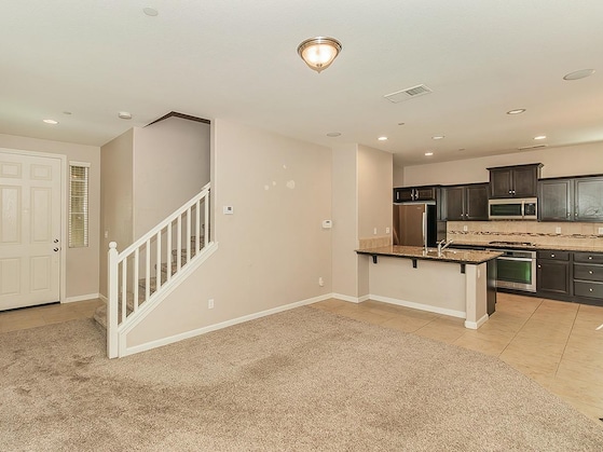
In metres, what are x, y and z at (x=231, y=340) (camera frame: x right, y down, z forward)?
(-0.84, 1.36, 3.92)

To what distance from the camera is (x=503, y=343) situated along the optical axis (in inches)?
156

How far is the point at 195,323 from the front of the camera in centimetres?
406

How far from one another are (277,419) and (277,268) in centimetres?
283

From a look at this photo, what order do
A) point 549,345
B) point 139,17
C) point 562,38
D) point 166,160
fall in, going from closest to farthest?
1. point 139,17
2. point 562,38
3. point 549,345
4. point 166,160

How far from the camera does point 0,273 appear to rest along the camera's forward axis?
482cm

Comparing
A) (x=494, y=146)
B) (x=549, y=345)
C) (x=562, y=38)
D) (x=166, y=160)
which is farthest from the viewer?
(x=494, y=146)

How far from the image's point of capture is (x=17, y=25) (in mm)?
2122

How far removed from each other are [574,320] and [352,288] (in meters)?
3.10

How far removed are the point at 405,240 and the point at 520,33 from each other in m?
5.16

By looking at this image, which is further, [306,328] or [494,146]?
[494,146]

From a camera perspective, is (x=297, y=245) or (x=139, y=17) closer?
(x=139, y=17)

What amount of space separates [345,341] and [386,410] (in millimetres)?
1402

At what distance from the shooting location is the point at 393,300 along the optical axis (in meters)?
5.71

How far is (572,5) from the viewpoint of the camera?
2.09 meters

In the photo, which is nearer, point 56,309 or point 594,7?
point 594,7

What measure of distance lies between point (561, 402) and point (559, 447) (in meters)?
0.65

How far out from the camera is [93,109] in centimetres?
378

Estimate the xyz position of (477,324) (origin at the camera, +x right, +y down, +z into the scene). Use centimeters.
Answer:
(232, 130, 451)

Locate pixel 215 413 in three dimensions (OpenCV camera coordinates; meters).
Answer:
(-0.64, 1.39, 2.43)

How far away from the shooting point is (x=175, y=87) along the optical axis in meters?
3.22

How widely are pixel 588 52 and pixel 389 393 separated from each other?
122 inches

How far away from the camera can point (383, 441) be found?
85.6 inches
